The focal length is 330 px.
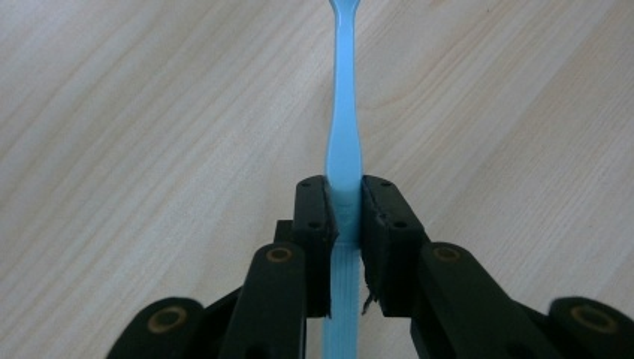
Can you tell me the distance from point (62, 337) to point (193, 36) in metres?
0.152

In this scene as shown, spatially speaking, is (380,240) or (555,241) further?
(555,241)

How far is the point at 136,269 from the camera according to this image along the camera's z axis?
0.149m

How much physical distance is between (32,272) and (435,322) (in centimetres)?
17.7

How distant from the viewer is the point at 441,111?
6.20 inches

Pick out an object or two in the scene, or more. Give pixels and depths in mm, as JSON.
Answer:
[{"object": "toothbrush handle", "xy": [344, 112], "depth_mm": 87}]

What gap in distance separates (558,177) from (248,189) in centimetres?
15.0

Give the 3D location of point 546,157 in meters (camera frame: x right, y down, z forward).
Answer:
(0.112, -0.011, 0.157)

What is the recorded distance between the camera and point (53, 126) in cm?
15.2

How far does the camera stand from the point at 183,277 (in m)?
0.149

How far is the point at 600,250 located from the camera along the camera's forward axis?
6.11 inches

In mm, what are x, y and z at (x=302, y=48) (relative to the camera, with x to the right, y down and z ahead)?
(-7, -64, 158)

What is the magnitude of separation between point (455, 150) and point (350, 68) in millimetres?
91

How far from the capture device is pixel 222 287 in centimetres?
14.9

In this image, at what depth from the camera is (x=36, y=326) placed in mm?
146

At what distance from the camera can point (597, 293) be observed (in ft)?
0.504

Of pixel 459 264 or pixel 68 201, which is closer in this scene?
pixel 459 264
